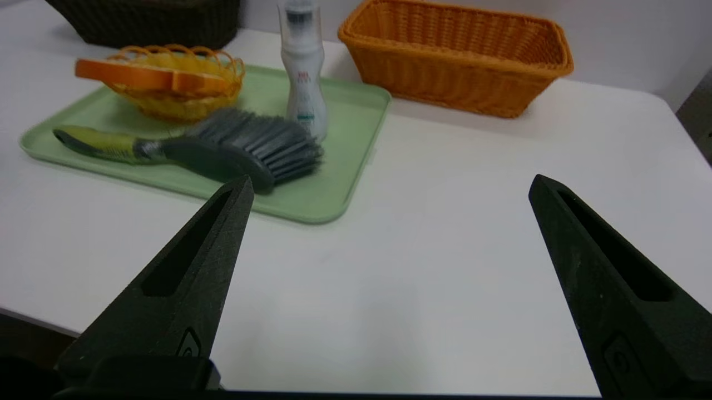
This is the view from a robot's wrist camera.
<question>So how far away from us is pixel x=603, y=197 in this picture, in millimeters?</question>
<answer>386 millimeters</answer>
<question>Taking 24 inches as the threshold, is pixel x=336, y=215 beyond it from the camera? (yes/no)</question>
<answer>no</answer>
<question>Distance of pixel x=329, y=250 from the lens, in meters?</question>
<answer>0.319 meters</answer>
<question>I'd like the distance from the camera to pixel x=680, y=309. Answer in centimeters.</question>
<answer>6.9 centimeters</answer>
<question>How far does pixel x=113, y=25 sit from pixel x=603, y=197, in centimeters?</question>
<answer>71.3 centimeters</answer>
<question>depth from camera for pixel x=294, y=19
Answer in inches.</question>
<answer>12.7 inches</answer>
